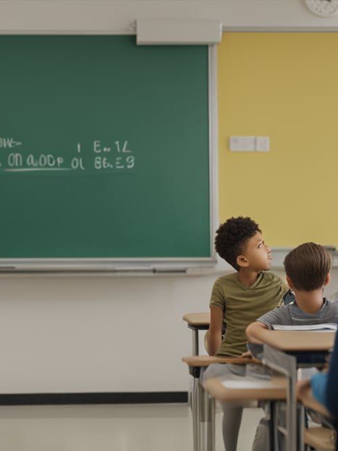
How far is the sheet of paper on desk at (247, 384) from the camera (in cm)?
269.1
